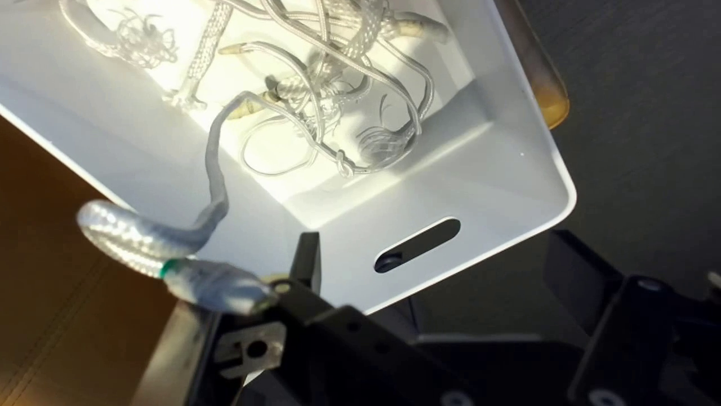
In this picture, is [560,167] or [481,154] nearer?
[560,167]

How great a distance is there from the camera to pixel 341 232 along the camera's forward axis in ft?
1.62

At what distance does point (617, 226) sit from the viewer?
1.65 m

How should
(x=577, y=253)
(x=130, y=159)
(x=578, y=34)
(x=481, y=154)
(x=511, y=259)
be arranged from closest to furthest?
(x=577, y=253) < (x=130, y=159) < (x=481, y=154) < (x=578, y=34) < (x=511, y=259)

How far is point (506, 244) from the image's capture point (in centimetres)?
35.4

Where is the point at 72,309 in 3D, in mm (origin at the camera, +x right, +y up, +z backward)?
(-244, -91, -352)

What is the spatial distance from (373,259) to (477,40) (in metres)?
0.23

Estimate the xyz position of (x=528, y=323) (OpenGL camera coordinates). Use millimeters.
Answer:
(786, -562, -1923)

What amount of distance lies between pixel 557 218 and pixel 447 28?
0.679 feet

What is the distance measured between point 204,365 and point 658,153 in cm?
175.6

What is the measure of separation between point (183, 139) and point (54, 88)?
0.394ft

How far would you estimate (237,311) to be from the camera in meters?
0.10

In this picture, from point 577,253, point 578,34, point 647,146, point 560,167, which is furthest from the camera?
point 647,146

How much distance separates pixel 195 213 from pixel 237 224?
5.7cm

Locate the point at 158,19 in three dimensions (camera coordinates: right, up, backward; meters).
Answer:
(-0.185, 0.168, -0.379)

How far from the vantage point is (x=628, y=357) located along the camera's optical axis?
0.266 ft

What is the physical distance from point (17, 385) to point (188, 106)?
0.27 meters

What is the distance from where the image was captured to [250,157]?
1.530ft

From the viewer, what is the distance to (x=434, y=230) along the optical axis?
0.42 m

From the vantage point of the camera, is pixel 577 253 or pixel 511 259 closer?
pixel 577 253

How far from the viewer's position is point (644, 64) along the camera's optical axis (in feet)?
4.11

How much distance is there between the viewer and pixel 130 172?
0.34 m
